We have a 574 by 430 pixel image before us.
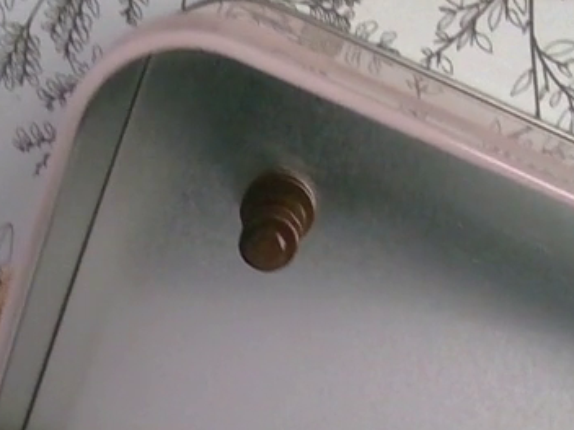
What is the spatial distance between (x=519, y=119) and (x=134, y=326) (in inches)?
4.03

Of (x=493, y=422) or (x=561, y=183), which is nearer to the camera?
(x=561, y=183)

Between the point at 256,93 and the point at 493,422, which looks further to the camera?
the point at 493,422

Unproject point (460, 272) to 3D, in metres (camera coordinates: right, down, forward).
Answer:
(0.040, 0.014, 0.165)

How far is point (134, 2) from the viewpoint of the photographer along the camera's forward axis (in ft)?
0.488

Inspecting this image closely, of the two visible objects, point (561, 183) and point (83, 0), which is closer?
point (561, 183)

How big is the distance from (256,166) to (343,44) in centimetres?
3.2

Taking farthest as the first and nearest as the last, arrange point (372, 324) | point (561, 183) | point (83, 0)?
1. point (372, 324)
2. point (83, 0)
3. point (561, 183)

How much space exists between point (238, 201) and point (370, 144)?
0.032 metres

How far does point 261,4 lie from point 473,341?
0.302ft

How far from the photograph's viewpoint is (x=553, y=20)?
0.146 m

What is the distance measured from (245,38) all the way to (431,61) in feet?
0.206

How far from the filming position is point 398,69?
0.147 metres

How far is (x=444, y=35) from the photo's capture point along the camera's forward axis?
148 mm

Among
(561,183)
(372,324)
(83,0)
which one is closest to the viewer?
(561,183)

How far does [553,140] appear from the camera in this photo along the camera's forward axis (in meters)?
0.152

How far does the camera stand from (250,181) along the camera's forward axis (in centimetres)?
16.0

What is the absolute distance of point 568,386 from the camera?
174mm

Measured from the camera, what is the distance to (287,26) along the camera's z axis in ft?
0.472

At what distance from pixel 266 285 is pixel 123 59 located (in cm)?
8.3

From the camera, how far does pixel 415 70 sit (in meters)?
0.148

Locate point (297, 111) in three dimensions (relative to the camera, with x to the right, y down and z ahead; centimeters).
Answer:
(0.2, -2.2, 15.4)

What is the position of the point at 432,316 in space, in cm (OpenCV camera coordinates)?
(3.5, 2.4, 16.9)
